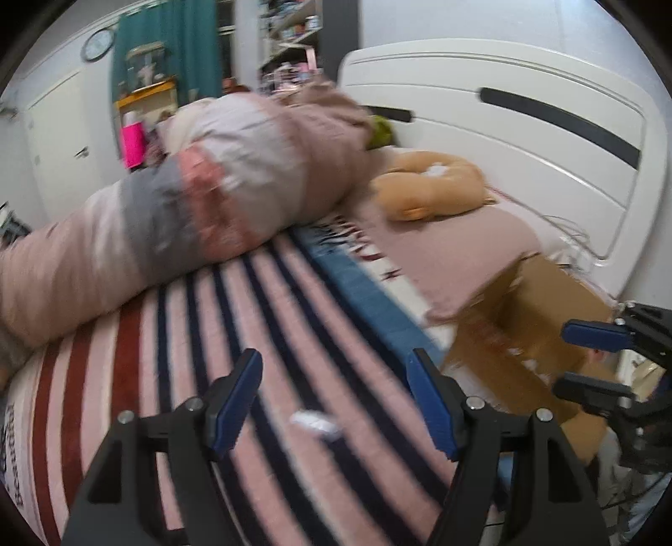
Which object has the greater depth, point (x=487, y=95) or point (x=286, y=382)?
=> Point (x=487, y=95) lies farther out.
Which object has the greater depth, point (x=263, y=350) or point (x=208, y=249)?
=> Point (x=208, y=249) lies farther out.
Which object has the greater depth, point (x=254, y=266) or point (x=528, y=342)?
=> Point (x=254, y=266) lies farther out.
Depth to point (x=209, y=356), please.
=> The camera is 0.366 m from point (x=209, y=356).
How far off is point (x=286, y=382) from point (x=263, y=350)?
=> It's about 0.070 m.
